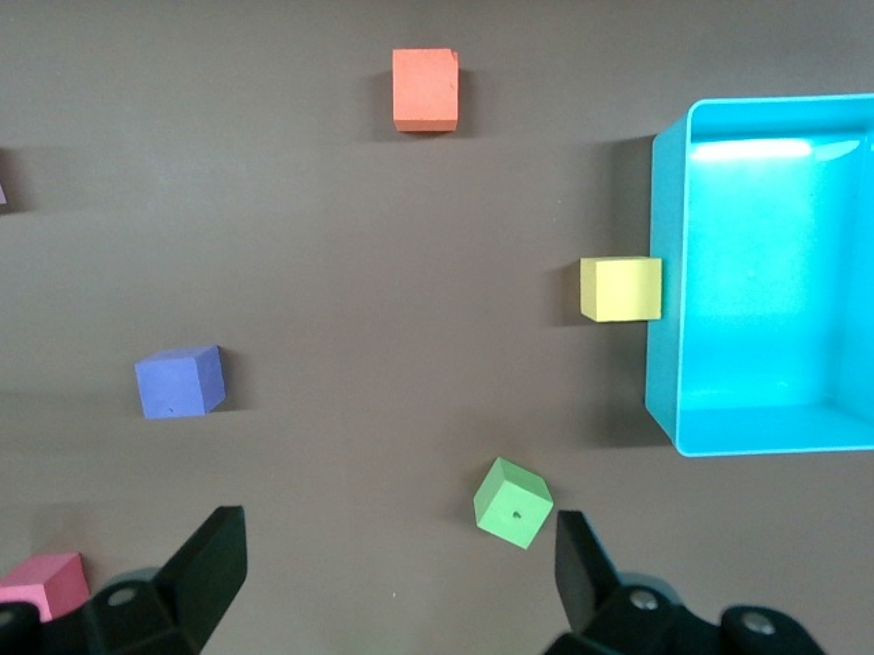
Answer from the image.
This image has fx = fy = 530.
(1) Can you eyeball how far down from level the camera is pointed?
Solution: 80°.
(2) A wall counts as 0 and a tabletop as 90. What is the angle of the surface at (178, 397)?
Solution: 84°.
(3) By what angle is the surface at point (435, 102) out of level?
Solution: 8°.
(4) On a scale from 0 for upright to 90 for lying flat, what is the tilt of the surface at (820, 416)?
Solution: 4°.
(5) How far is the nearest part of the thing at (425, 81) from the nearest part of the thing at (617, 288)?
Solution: 17.9 cm.
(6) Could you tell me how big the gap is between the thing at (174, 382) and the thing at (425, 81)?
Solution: 29.7 cm.
